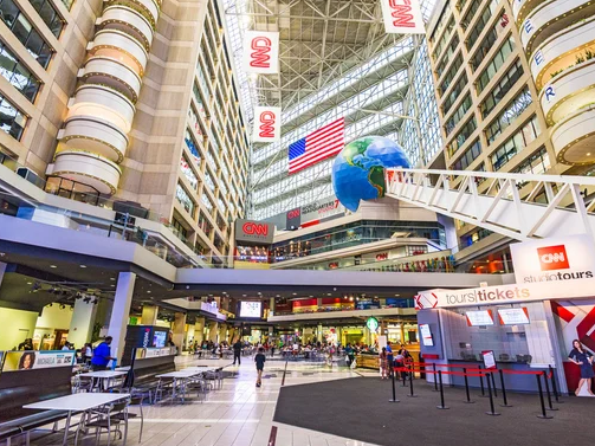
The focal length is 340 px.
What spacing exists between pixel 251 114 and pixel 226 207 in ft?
88.3

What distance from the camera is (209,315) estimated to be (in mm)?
37809

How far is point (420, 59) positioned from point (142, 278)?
4541cm

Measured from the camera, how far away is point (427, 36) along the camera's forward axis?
40288mm

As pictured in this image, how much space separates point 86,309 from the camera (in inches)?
945

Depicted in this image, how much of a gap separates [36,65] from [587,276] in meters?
28.8

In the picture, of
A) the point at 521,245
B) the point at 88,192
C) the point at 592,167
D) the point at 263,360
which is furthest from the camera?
the point at 88,192

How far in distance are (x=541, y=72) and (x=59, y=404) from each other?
24509 mm

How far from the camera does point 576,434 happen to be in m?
5.85

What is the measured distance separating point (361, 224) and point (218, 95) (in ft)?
78.5

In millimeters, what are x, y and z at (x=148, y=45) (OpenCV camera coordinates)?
(-11984, -14288, 28392)

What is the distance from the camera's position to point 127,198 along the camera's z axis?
1036 inches

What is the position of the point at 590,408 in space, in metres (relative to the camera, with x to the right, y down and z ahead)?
(7.10, 4.50, 8.06)

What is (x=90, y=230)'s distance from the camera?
1555 centimetres

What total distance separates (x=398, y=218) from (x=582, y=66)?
2729 cm

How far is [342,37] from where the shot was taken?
162ft

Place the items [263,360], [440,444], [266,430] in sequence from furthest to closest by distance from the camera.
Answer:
[263,360] > [266,430] > [440,444]

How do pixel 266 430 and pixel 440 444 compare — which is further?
pixel 266 430

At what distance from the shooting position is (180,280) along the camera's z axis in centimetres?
2141

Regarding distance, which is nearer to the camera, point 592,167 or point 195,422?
point 195,422

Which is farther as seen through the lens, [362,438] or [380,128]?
[380,128]

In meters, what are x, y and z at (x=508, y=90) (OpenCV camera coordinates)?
(15.42, -9.69, 24.86)

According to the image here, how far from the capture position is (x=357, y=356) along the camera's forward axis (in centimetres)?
2402
